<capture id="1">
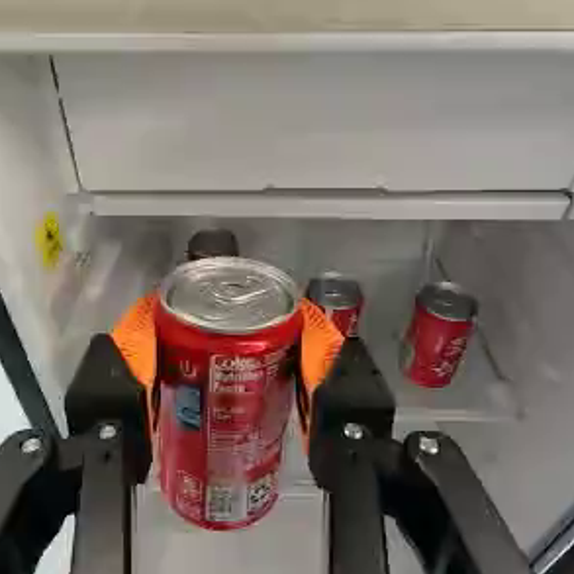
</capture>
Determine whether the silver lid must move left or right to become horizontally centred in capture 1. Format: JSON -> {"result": "left"}
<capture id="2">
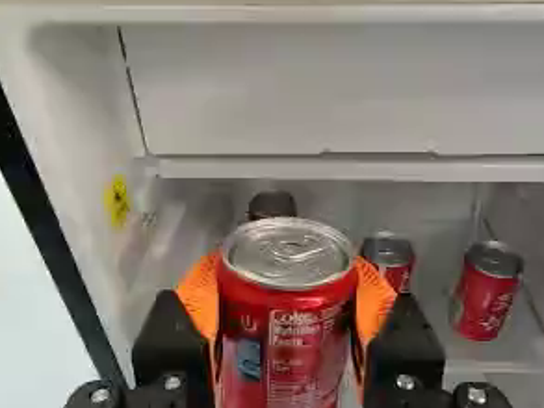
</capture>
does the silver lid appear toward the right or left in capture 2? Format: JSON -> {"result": "right"}
